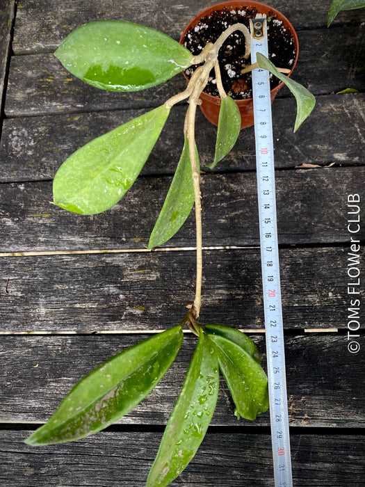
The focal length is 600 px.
Depth check: is the potted plant at (106,186) in front of the surface at (46,325) from the camera's point of view? Reply YES or NO.
Answer: YES
Can you tell how much farther the camera is from the metal ruler at (271,261) than from the surface at (242,371), in cm?
Answer: 7.2
camera to the green leaf at (110,390) distance pls
I need it in cm.
Answer: 36.3
which of the surface at (127,256) and the vine stem at (190,132) does the camera see from farther away
Answer: surface at (127,256)
